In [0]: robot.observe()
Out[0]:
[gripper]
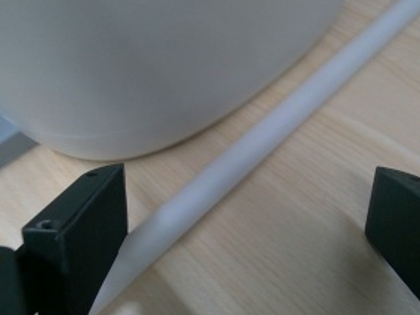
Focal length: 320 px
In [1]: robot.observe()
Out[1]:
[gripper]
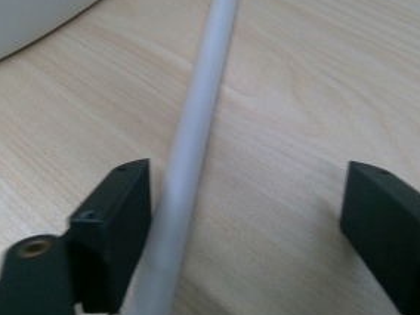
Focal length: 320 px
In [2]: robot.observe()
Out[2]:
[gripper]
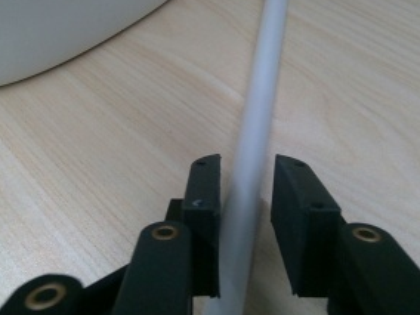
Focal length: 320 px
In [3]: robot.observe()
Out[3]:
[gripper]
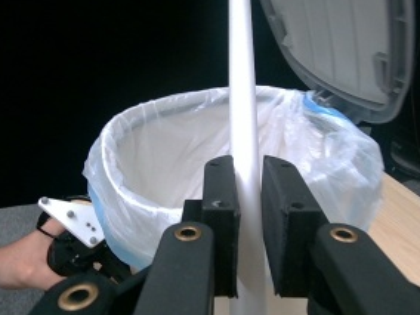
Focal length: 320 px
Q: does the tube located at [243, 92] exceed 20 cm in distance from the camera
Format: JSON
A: {"answer": false}
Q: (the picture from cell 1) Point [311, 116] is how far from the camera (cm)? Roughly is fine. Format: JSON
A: {"answer_cm": 13}
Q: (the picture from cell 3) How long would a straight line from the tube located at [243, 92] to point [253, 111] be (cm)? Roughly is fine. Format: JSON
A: {"answer_cm": 1}
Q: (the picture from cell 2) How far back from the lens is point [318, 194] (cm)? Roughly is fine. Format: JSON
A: {"answer_cm": 7}
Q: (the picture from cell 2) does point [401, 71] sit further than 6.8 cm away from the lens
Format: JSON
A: {"answer": true}
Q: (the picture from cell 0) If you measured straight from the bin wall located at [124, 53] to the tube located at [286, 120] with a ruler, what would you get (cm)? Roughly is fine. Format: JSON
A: {"answer_cm": 7}
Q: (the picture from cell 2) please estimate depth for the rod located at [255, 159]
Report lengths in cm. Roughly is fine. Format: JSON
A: {"answer_cm": 10}
